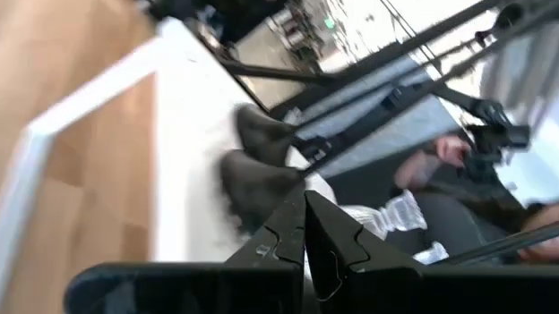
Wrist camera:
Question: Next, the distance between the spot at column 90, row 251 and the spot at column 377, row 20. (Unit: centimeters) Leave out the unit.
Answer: 479.1

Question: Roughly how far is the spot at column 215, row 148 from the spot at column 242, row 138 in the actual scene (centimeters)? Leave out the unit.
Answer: 3.1

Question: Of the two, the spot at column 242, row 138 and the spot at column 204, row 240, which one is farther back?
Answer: spot at column 242, row 138

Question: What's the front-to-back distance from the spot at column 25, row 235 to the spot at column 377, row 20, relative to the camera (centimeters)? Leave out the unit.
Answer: 404.2

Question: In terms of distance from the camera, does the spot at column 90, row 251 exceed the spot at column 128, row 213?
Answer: No

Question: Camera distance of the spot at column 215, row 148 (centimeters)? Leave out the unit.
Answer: 16.2

